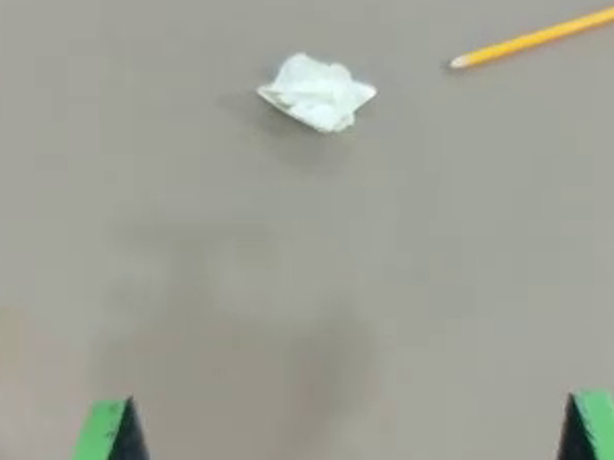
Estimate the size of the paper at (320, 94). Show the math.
Physical size ≈ 5.6 cm
Opposite edges: (280, 68), (354, 117)
Size in the image = √((354 - 280)² + (117 - 68)²) = 89 px
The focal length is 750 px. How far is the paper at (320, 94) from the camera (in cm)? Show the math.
Distance from the camera = focal length · physical size / size in the image = 750 · 5.6 / 89 = 47.2 cm
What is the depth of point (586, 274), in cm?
50.0
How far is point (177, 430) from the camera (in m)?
0.424
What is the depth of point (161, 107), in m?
0.451
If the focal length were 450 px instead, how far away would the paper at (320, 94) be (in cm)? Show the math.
Distance from the camera = focal length · physical size / size in the image = 450 · 5.6 / 89 = 28.3 cm
